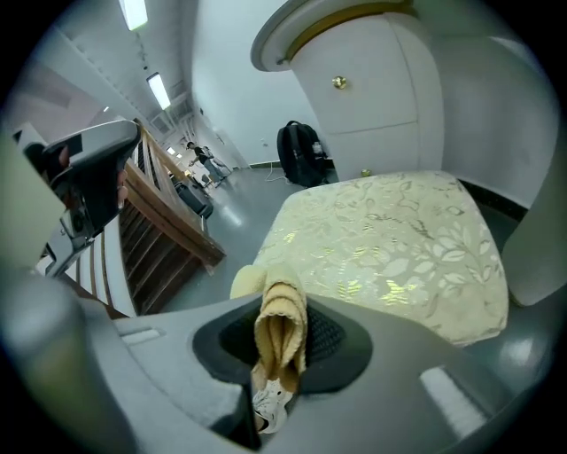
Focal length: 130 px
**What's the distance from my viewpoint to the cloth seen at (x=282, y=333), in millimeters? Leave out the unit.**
77

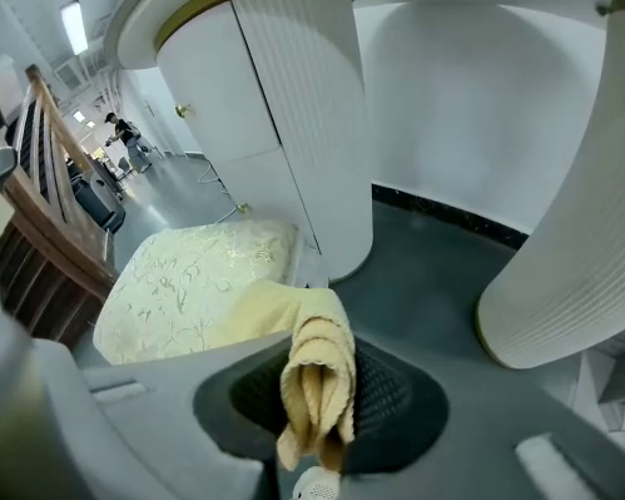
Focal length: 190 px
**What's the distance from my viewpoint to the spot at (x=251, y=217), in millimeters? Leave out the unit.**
418

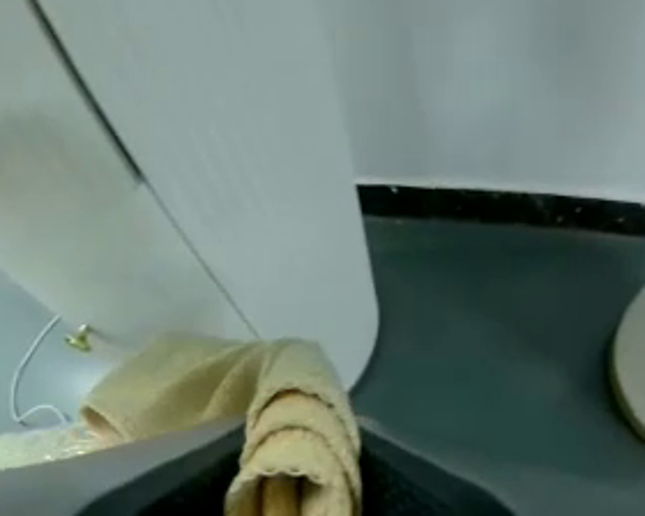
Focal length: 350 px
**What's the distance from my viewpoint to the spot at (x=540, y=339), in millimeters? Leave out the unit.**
541

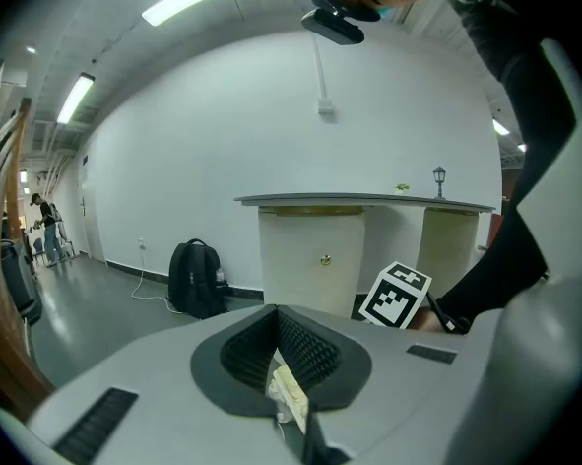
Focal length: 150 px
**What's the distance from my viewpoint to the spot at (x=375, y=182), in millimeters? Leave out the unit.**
850

